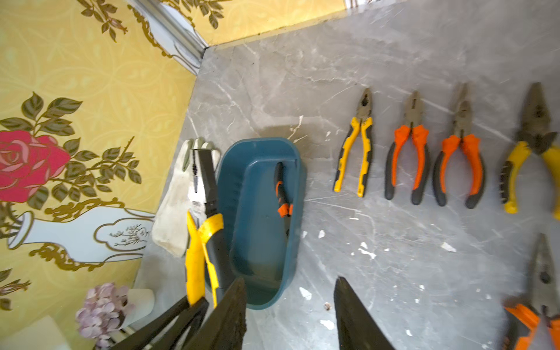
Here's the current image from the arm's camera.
The side-to-side move that centers the gripper on the box seen at column 257, row 216 is 6 centimeters to the left.
Measured along the approach axis, the fingertips are short of the box seen at column 257, row 216 by 24 centimeters.
